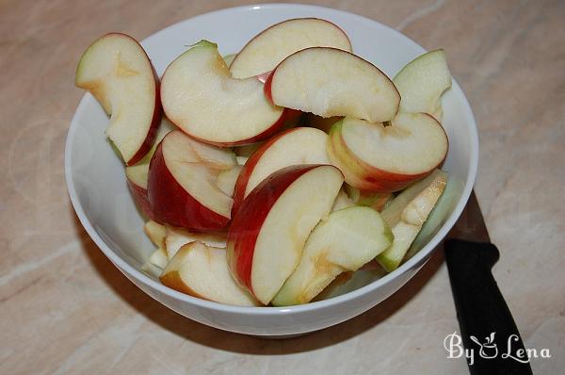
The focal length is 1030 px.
How broad is the apple slice at pixel column 279, row 225? Use cm. Return JSON.
=> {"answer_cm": 3.6}
how long the apple slice at pixel column 279, row 225 in real life
Use cm. Return JSON.
=> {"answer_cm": 7.1}
Next: overall length of the green apple slice at pixel column 335, row 252. Use cm. Return JSON.
=> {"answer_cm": 6.9}
